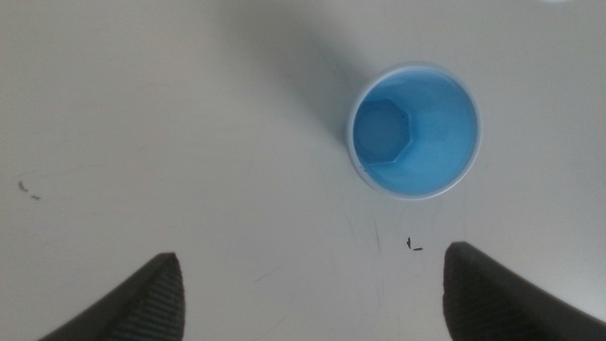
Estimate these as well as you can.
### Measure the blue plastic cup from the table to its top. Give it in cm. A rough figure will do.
8

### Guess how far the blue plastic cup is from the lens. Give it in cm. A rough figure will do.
29

